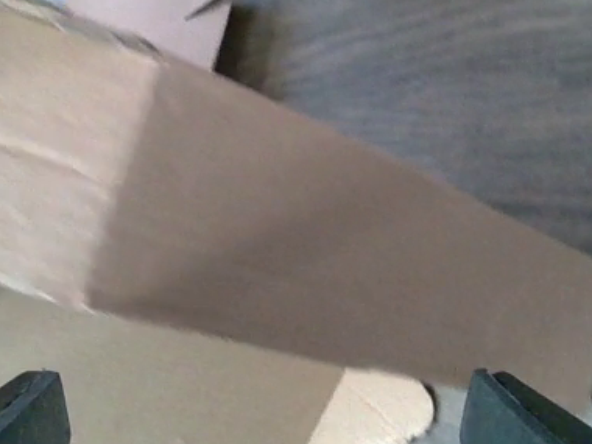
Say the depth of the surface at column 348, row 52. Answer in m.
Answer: ~0.351 m
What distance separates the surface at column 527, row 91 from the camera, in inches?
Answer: ~10.4 in
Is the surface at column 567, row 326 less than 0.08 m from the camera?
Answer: nope
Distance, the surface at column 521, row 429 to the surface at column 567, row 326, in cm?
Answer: ~11.7 cm
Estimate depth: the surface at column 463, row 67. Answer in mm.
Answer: ~290 mm
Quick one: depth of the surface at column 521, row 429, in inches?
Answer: ~3.1 in
